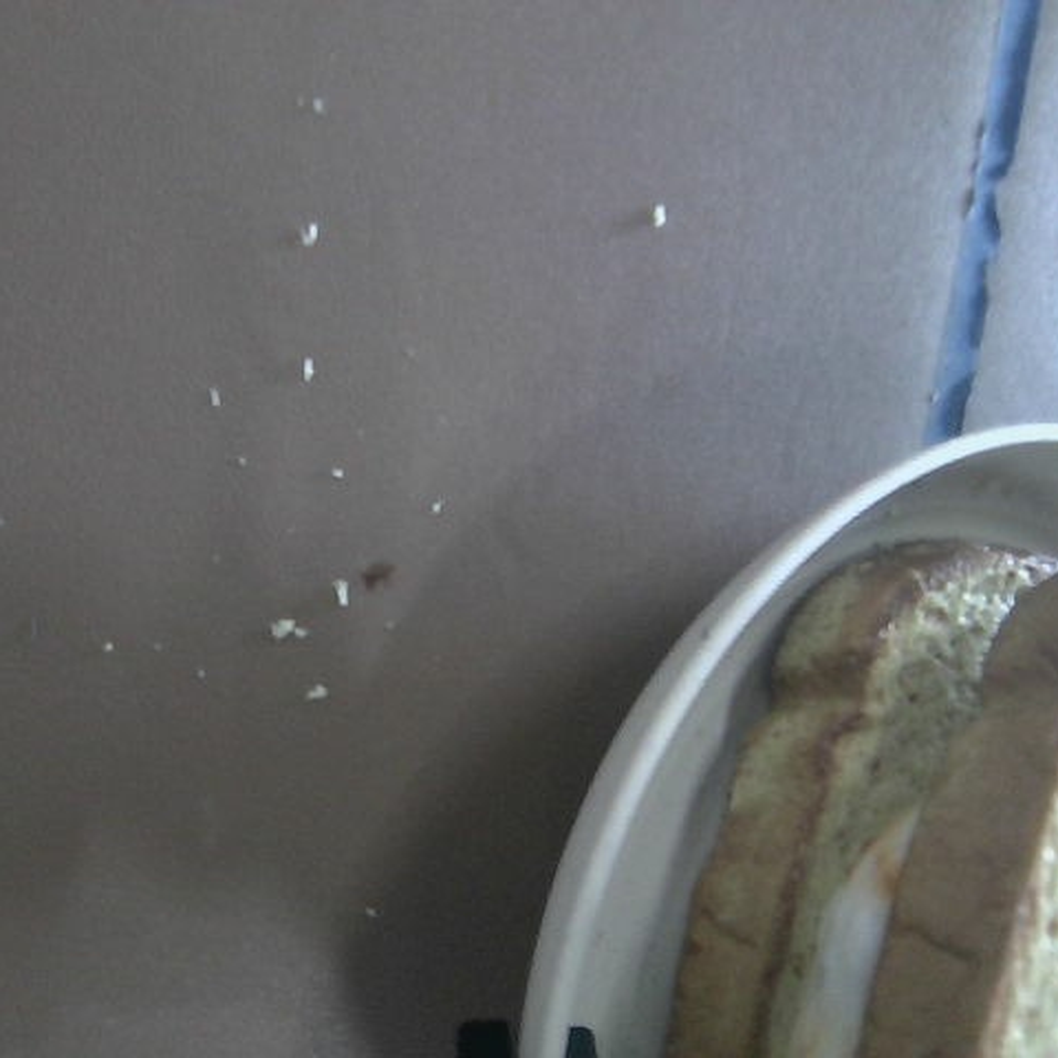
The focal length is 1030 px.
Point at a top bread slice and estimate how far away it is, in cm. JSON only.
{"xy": [878, 666], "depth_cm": 15.8}
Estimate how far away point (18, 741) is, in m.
0.150
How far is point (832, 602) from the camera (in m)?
0.169
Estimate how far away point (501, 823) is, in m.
0.183
